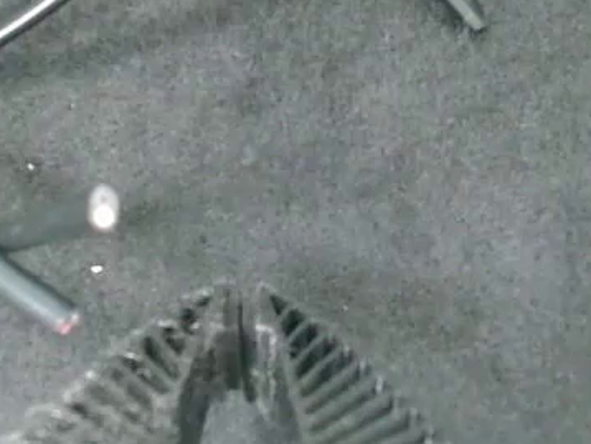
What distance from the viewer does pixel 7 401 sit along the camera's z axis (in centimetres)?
13.5

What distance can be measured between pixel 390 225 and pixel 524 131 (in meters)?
0.03

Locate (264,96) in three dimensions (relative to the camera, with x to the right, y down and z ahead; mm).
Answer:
(-6, -24, 141)

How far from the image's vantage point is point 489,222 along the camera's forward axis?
14.1 centimetres

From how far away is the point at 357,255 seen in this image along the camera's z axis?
0.14 m

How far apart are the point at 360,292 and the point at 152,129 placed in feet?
0.17

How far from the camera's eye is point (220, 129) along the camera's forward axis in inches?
5.54

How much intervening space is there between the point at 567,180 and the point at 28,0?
0.11 m

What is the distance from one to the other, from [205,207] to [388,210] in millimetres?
35

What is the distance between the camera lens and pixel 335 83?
14.1 cm

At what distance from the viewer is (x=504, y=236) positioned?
0.14 metres

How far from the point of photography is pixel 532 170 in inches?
5.52

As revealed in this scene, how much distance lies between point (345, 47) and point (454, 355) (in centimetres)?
6.1

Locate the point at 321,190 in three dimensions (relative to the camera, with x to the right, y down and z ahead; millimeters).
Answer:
(5, -6, 141)

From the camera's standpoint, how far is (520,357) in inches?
5.54

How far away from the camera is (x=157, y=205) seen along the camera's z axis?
0.463ft

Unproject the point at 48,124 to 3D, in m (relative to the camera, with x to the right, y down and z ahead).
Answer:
(-0.047, -0.019, 0.141)

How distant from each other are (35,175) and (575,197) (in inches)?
3.98
